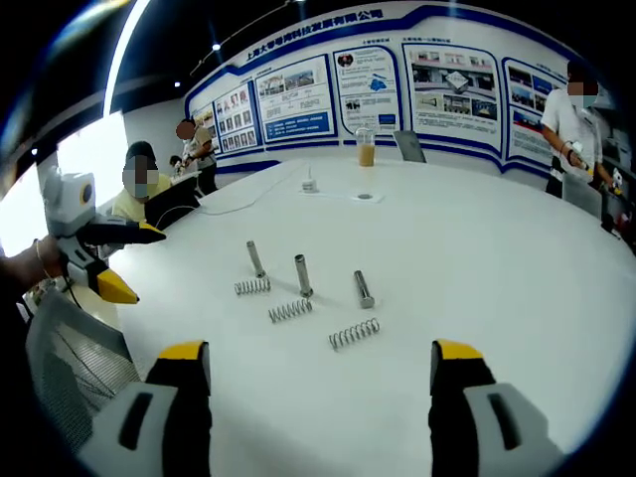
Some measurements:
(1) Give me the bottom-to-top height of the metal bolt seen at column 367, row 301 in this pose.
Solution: 1.6 cm
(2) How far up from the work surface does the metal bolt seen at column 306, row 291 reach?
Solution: 5.7 cm
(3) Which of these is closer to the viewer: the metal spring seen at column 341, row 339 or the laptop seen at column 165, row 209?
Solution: The metal spring
